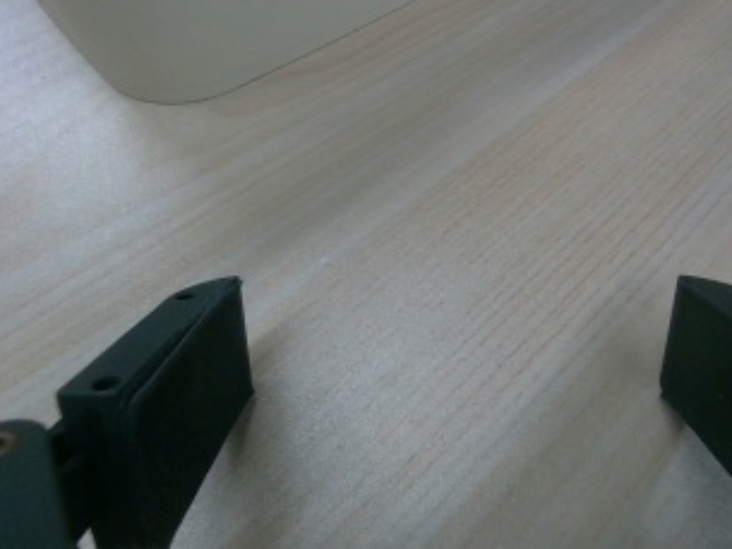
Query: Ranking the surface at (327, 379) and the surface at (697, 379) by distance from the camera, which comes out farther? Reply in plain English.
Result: Between the surface at (327, 379) and the surface at (697, 379), the object deeper in the scene is the surface at (327, 379).
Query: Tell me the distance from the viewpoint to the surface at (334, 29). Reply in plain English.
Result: In this image, the depth of the surface at (334, 29) is roughly 152 mm.
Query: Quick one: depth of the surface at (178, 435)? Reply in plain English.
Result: The z-distance from the camera to the surface at (178, 435) is 72 mm.
